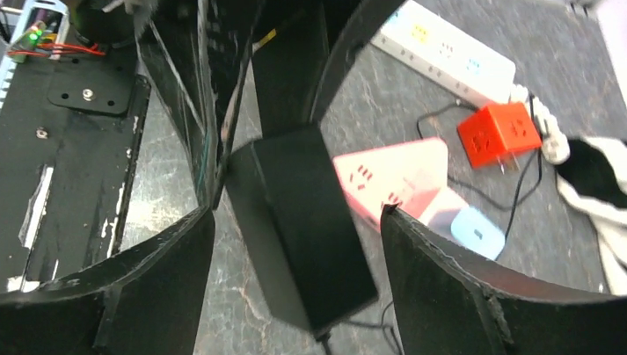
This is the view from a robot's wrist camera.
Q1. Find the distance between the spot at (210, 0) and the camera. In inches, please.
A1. roughly 4.1in

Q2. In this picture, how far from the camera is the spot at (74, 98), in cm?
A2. roughly 34.6cm

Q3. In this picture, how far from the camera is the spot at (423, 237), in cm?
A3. roughly 10.8cm

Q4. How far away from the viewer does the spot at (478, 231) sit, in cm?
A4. roughly 28.8cm

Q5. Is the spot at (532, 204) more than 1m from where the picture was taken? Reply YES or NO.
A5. NO

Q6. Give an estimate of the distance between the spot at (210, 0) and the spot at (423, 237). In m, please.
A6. roughly 0.090m

